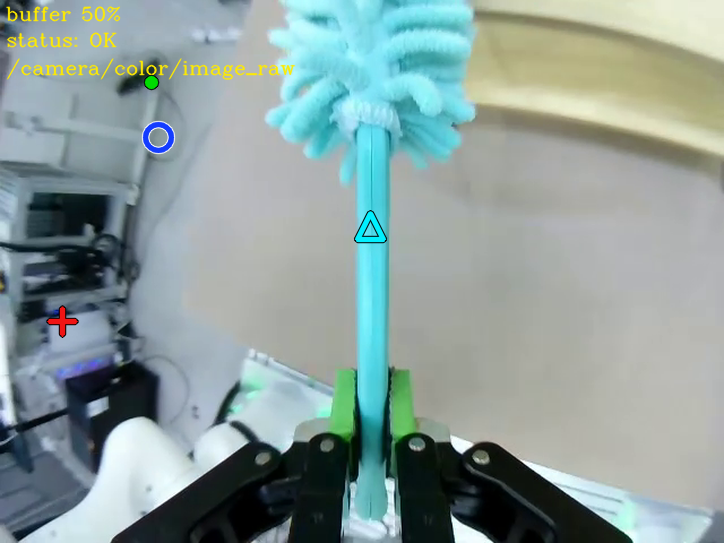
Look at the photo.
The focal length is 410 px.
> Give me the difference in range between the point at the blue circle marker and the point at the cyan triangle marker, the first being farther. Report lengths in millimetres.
My estimate is 1695mm.
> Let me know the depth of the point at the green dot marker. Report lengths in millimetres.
It's about 1821mm away.
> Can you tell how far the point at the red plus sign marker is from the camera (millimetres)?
It's about 1678mm away.
